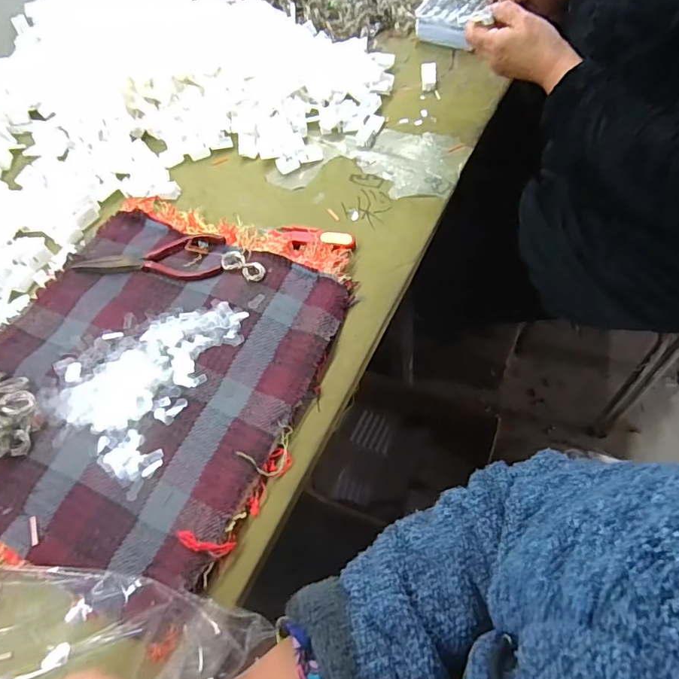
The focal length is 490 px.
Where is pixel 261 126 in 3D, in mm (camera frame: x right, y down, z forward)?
(-97, -269, 610)

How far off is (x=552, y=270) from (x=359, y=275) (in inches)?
13.48

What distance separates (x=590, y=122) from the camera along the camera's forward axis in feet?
1.635

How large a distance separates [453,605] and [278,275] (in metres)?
0.316

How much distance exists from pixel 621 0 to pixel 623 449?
0.957 metres

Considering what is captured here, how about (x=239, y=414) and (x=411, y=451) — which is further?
(x=411, y=451)

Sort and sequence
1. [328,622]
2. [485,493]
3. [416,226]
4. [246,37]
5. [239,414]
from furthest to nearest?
[246,37], [416,226], [239,414], [485,493], [328,622]

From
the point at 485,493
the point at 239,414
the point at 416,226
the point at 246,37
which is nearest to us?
the point at 485,493

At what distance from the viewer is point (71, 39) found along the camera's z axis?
0.724 metres

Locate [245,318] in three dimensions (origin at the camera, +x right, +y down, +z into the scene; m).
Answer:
(-0.086, -0.019, 0.454)

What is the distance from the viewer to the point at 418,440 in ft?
3.683

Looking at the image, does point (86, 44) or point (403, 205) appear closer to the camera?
point (403, 205)

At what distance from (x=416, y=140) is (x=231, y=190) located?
23.7 centimetres

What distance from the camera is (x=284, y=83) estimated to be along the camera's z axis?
63.8cm

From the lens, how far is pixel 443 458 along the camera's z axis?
3.632ft

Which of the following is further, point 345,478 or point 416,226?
point 345,478

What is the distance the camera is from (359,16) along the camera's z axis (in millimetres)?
707

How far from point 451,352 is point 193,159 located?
747mm

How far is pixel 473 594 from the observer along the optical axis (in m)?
0.288

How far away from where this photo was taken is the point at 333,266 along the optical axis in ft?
1.574

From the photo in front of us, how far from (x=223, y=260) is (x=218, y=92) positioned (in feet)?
0.962

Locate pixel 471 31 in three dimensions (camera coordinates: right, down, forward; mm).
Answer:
(155, -361, 552)

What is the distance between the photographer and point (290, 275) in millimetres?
477
